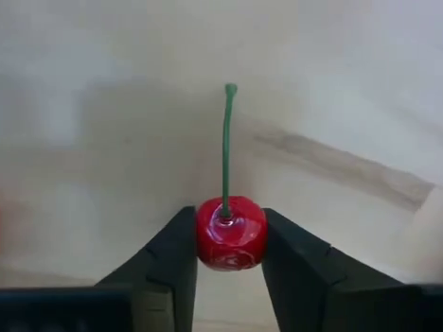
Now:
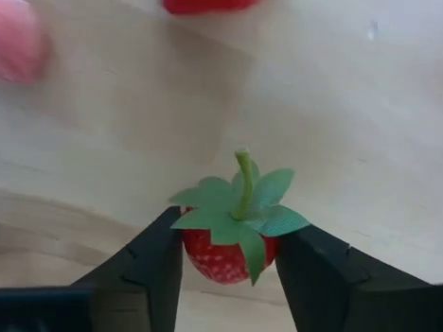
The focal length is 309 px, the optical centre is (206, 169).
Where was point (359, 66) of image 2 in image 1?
[94, 11]
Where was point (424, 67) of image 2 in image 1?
[184, 15]
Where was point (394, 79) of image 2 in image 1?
[147, 31]
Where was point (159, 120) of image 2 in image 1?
out of view
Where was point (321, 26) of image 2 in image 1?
out of view
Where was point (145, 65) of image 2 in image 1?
out of view
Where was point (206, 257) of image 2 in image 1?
moved
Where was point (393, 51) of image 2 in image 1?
out of view
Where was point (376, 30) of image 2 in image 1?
out of view
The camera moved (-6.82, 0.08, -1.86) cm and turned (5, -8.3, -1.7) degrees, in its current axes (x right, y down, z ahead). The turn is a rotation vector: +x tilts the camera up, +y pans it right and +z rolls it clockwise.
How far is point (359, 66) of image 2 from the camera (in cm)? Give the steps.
Same point in image 1: (94, 11)
Lens distortion: small
Without the rotation = (94, 11) rotated by (-5, 8.3, 1.7) degrees = (150, 47)
Shift in x = 150 - 359 = -209 px
Pixels from centre = 150 - 206 = -56 px
Depth = (focal length · move right - pixels from centre · move ahead) / shift = (309 · (-6.82) - (-56) · (-1.86)) / (-209) = (-2107.38 - 104.16) / (-209) = -2211.54 / (-209) = 10.6 cm
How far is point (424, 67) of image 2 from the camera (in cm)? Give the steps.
Same point in image 1: (184, 15)
Lens distortion: small
Without the rotation = (184, 15) rotated by (-5, 8.3, 1.7) degrees = (233, 47)
Shift in x = 233 - 424 = -191 px
Pixels from centre = 233 - 206 = 27 px
Depth = (focal length · move right - pixels from centre · move ahead) / shift = (309 · (-6.82) - 27 · (-1.86)) / (-191) = (-2107.38 - (-50.22)) / (-191) = -2057.16 / (-191) = 10.8 cm
